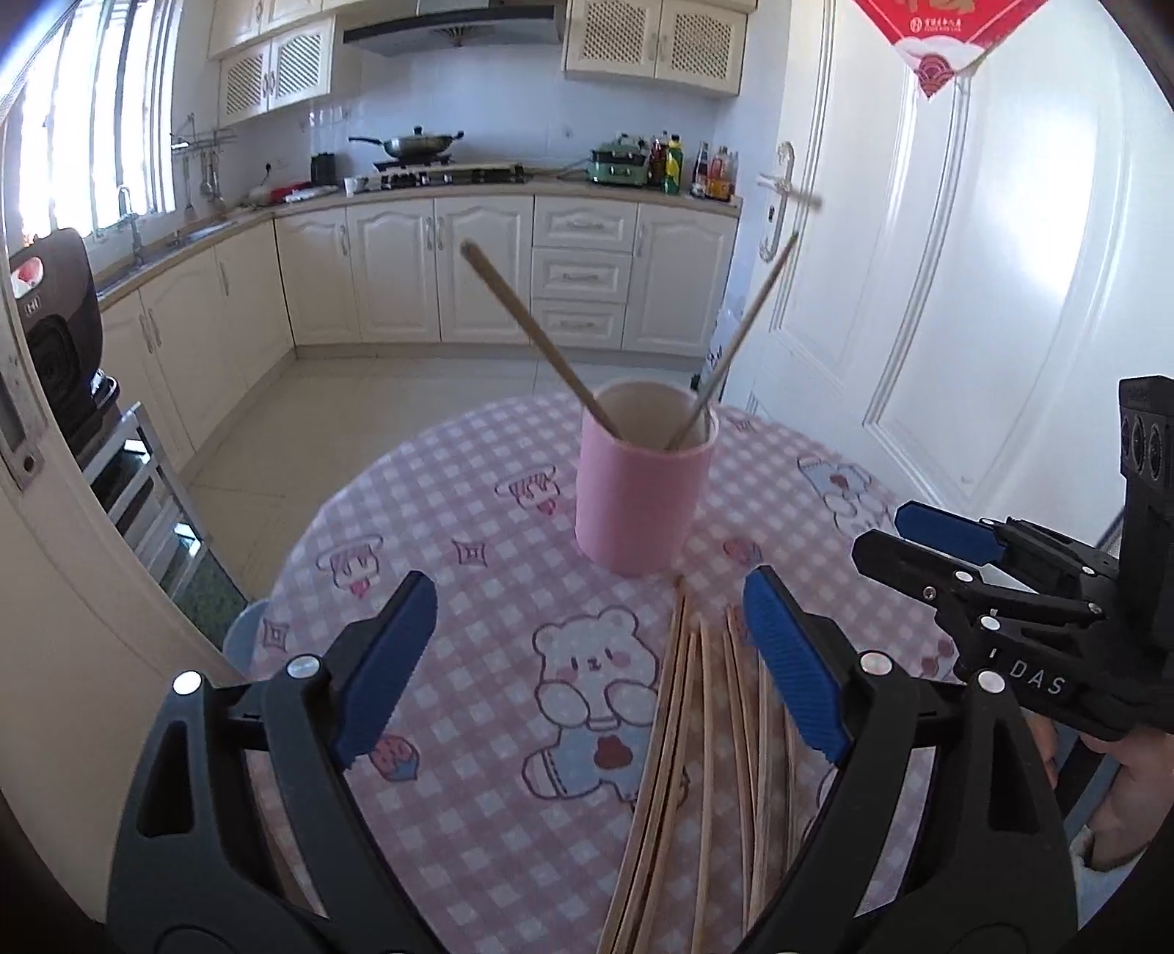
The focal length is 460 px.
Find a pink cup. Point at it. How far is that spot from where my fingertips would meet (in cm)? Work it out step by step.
Where the fingertips would meet: at (590, 570), depth ~ 13.1 cm
Pink cup: at (637, 492), depth ~ 25.2 cm
Ahead = object depth - fingertip depth = 25.2 - 13.1 = 12.1 cm
Right of the fingertips ~ 2.6 cm
Down from the fingertips ~ -1.3 cm
Total distance = sqrt(ahead**2 + right**2 + down**2) = sqrt(12.1**2 + 2.6**2 + (-1.3)**2) = 12.4 cm
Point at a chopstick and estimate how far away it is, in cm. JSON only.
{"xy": [698, 409], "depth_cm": 26.7}
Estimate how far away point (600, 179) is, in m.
1.608
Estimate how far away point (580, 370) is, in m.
1.908
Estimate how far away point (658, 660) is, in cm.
25.1
